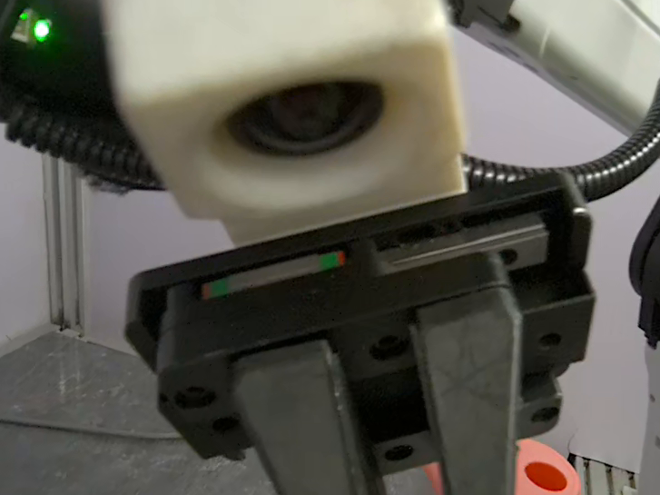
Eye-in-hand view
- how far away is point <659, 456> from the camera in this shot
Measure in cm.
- Around 34.2 centimeters.
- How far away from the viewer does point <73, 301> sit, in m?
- Around 0.922 meters.
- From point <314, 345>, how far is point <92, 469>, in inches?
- Around 23.8 inches.
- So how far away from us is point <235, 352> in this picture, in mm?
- Around 122 millimeters.
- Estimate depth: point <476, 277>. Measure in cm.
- Around 11.9 centimeters.
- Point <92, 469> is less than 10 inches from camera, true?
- No.
